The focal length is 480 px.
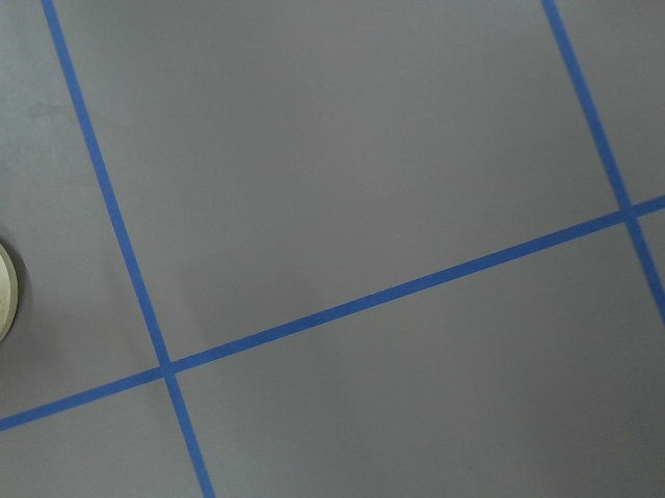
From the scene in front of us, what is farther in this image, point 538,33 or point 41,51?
point 41,51

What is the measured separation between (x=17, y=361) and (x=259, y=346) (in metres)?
0.219

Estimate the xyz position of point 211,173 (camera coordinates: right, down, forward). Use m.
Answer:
(-0.104, -0.067, 0.413)

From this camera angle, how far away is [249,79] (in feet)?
1.349

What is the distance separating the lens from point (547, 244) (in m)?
0.391

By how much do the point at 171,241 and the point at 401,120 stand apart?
0.721 feet

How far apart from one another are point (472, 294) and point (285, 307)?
15.5 centimetres

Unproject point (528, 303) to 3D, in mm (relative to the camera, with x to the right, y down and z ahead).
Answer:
(158, 42, 392)

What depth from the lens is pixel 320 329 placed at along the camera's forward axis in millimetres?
406

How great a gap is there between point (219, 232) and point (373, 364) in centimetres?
17.1

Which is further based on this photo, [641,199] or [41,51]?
[41,51]

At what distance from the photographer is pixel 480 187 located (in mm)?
395

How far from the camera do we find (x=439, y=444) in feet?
1.304

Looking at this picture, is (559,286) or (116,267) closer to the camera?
(559,286)

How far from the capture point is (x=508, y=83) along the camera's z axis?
1.292ft

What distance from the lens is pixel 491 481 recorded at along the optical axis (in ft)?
1.292

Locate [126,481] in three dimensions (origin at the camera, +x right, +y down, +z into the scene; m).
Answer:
(-0.179, 0.200, 0.418)

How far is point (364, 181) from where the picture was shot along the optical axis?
0.403 m

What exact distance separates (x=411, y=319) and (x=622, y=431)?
0.621ft

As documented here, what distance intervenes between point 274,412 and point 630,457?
0.950ft

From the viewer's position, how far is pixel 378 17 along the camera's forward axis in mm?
403
